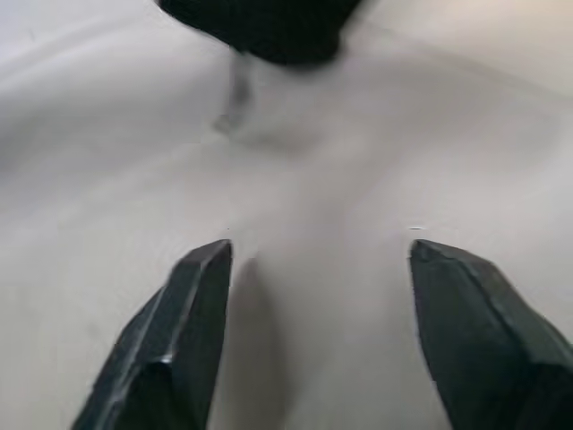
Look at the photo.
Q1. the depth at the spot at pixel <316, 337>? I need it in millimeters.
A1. Approximately 94 mm.

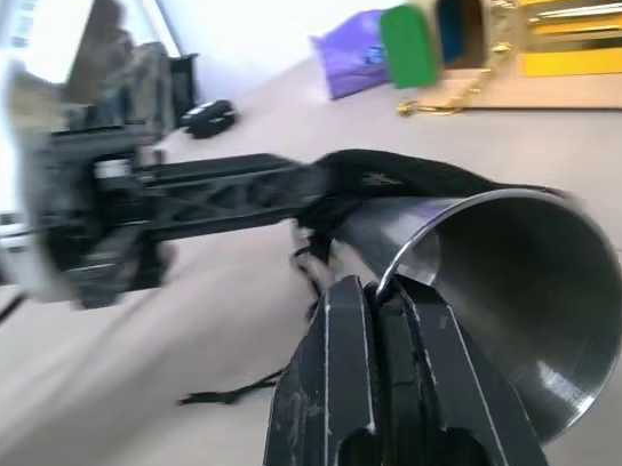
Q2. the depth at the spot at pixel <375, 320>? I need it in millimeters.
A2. Approximately 79 mm.

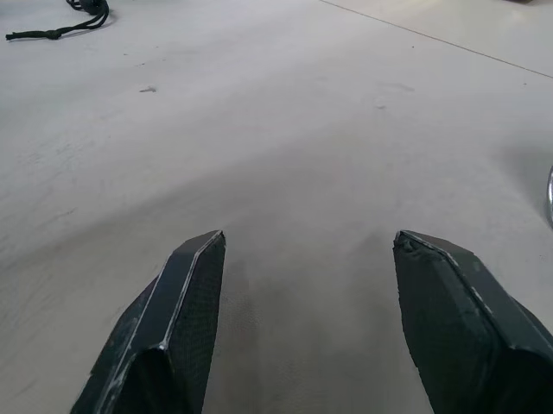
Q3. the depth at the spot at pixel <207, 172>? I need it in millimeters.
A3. Approximately 145 mm.

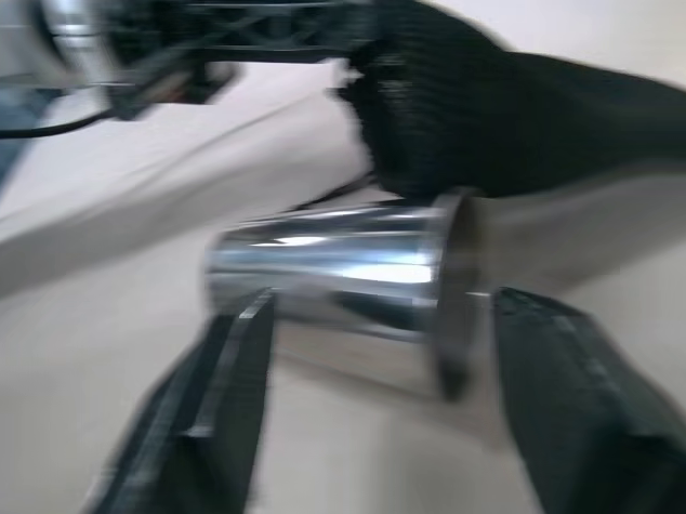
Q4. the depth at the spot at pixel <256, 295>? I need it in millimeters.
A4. Approximately 94 mm.

